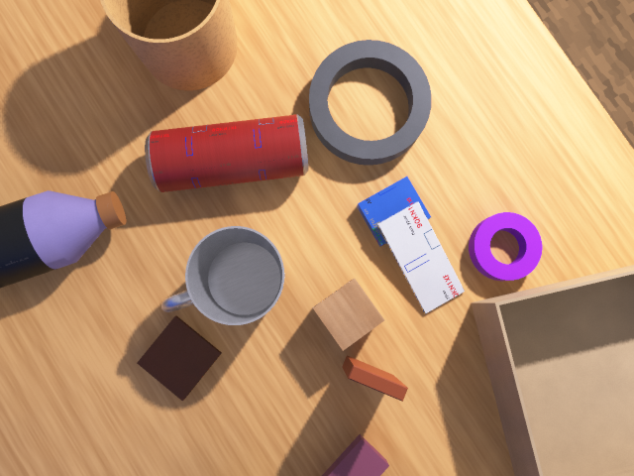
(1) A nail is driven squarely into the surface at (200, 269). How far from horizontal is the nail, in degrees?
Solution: about 5 deg
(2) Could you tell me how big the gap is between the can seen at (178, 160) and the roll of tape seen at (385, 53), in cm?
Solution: about 0.9cm
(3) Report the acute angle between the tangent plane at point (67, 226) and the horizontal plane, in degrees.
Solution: about 35 deg
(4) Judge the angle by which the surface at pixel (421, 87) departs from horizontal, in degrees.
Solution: about 0 deg
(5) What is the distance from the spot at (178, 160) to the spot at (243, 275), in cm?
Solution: about 11.5cm
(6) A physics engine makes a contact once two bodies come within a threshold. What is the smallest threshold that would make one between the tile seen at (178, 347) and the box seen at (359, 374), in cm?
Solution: about 10.7cm
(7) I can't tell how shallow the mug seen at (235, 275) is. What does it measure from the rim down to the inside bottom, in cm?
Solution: about 6.6cm
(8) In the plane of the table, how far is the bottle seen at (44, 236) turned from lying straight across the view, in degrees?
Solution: about 19 deg
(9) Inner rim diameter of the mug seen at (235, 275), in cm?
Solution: about 7.4cm
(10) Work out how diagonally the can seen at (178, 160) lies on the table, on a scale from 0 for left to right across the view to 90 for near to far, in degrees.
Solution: about 7 deg
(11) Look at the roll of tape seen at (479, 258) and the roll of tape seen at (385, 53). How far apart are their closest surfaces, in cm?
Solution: about 9.3cm
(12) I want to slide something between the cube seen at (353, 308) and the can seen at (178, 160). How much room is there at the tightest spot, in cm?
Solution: about 9.9cm
